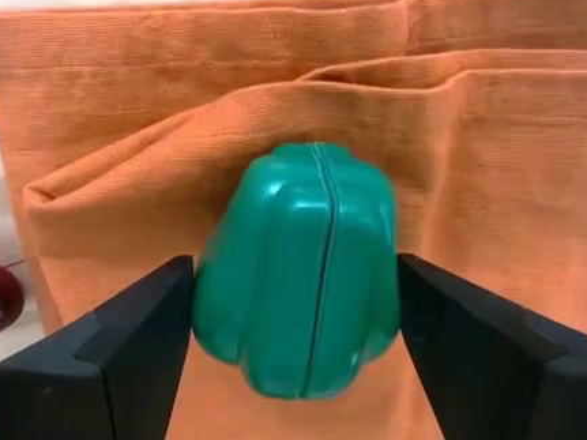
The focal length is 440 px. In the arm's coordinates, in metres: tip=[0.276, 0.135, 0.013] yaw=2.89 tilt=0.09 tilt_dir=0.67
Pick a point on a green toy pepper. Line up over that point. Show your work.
Green toy pepper: pixel (298, 271)
Where the gripper would land: (300, 271)
Gap right in the image ≈ -0.001 m
Gap up in the image ≈ 0.015 m
Image right, in the arm's axes = (cos(yaw), sin(yaw)) = (cos(2.89), sin(2.89)) = (-0.969, 0.249)
Image up, in the arm's axes = (-sin(yaw), cos(yaw)) = (-0.249, -0.969)
Move = gap right * image right + gap up * image up = -0.001 * (-0.969, 0.249) + 0.015 * (-0.249, -0.969) = (-0.003, -0.015) m
New position = tip + move = (0.276, 0.135) + (-0.003, -0.015) = (0.273, 0.120) m
Length of the move = sqrt((-0.003)^2 + (-0.015)^2) = 0.015 m
Already lined up (within 0.02 m)? 0.015 < 0.02, so yes
